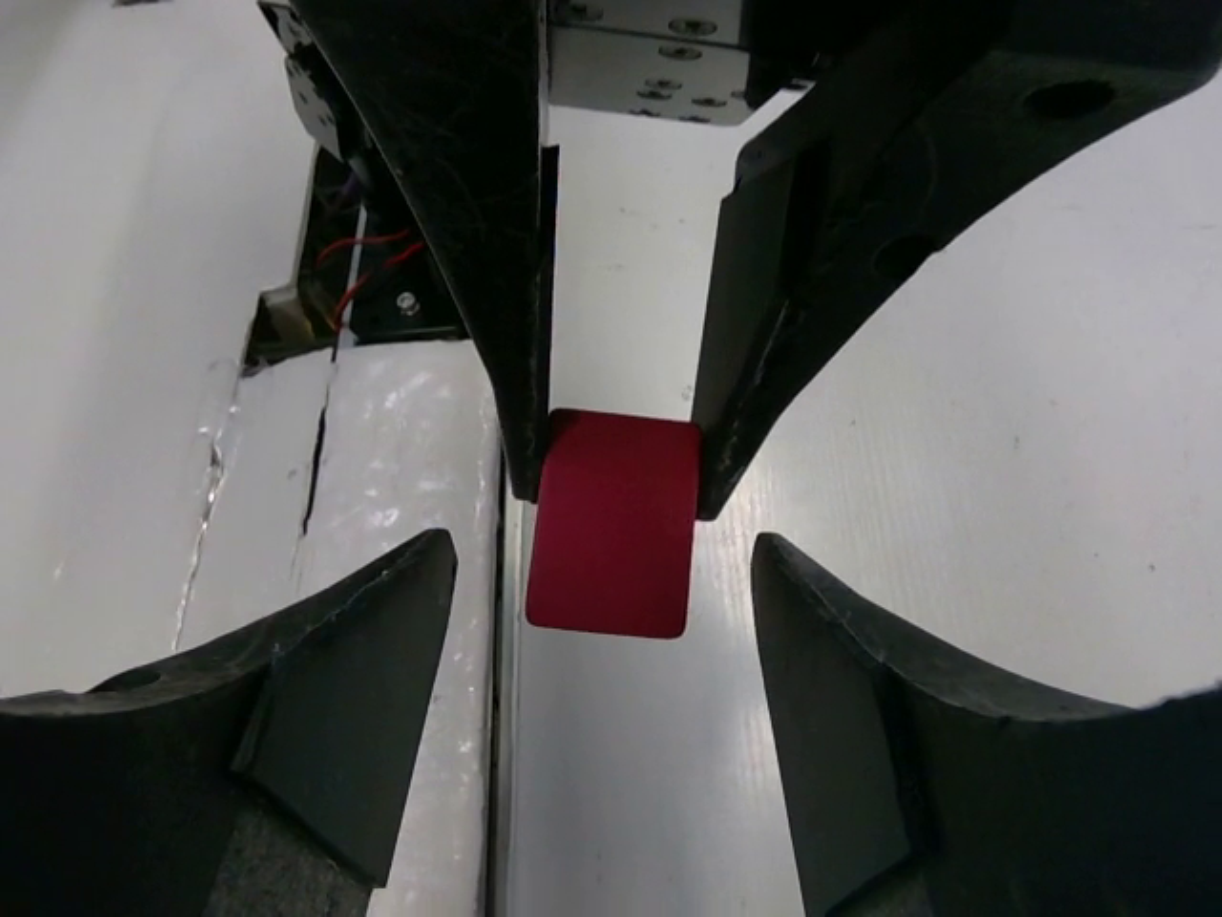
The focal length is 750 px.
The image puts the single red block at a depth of 14 cm.
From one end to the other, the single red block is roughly 4 cm.
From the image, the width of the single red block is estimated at 3 cm.
